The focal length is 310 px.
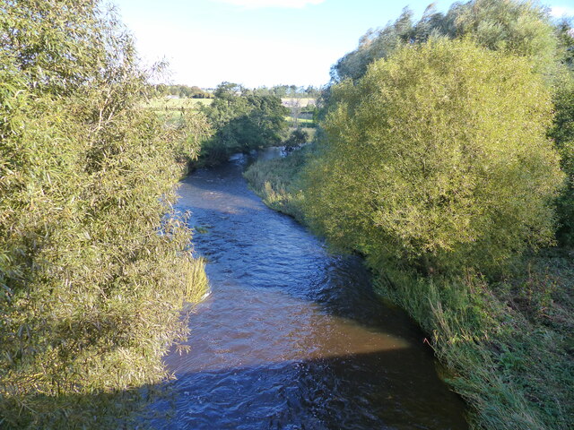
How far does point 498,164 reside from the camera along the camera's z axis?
14.6m

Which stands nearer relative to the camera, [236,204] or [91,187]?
[91,187]

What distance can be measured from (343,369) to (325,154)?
48.7 feet

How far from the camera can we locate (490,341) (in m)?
12.6

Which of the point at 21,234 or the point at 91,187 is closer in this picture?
the point at 21,234

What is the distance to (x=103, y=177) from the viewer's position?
27.1ft

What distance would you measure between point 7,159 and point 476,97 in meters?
18.0

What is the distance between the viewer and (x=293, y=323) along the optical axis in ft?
54.4

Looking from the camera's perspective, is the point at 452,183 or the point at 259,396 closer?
the point at 259,396

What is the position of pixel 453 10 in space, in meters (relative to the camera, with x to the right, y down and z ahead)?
(15.76, -19.41, 29.80)

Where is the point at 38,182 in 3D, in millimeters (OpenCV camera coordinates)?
(-5248, -690, 6633)

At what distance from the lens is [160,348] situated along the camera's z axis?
33.3 feet

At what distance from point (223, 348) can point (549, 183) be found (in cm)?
1768

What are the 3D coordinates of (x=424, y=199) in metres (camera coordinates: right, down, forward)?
(6.46, -0.74, 14.76)

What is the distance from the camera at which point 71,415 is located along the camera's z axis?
740 cm

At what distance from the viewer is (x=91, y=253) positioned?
25.2 ft

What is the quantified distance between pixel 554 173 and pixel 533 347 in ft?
30.7

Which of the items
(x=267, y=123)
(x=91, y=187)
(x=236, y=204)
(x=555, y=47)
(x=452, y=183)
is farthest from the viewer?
(x=267, y=123)

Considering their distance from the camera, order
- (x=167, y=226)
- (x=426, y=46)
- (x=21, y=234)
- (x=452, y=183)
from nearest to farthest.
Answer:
1. (x=21, y=234)
2. (x=167, y=226)
3. (x=452, y=183)
4. (x=426, y=46)

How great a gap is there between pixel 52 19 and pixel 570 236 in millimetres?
24689

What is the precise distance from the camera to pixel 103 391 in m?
8.81

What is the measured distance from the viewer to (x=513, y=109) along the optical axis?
16.1 m

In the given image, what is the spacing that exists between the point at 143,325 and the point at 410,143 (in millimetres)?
13643
